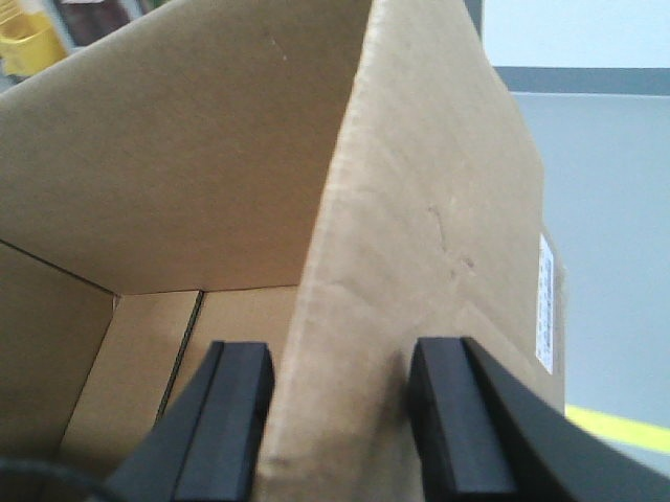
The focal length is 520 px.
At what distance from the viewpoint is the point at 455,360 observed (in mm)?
96

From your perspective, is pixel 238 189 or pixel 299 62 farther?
pixel 238 189

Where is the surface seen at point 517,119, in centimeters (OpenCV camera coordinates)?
(7.5, -4.7, 21.4)

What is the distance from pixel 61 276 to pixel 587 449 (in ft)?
1.39

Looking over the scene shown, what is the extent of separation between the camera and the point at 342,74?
0.18 m

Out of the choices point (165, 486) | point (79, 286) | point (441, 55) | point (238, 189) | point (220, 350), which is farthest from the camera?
point (79, 286)

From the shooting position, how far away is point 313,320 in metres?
0.10

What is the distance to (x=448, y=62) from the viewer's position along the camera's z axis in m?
0.15

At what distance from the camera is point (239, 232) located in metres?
0.33

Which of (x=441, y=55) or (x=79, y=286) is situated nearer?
(x=441, y=55)

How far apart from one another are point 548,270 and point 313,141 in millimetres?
122

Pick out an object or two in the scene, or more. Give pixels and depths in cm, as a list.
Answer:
- white label [544,302]: 22.8 cm
- box [419,209]: 12.6 cm

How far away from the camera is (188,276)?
0.39m

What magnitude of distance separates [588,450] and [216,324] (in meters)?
0.36

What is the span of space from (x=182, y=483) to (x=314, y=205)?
24.5cm

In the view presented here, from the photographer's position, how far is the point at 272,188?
0.27 metres

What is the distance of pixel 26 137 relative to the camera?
0.852 ft

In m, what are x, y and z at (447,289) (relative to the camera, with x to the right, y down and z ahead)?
(0.030, 0.015, 0.137)
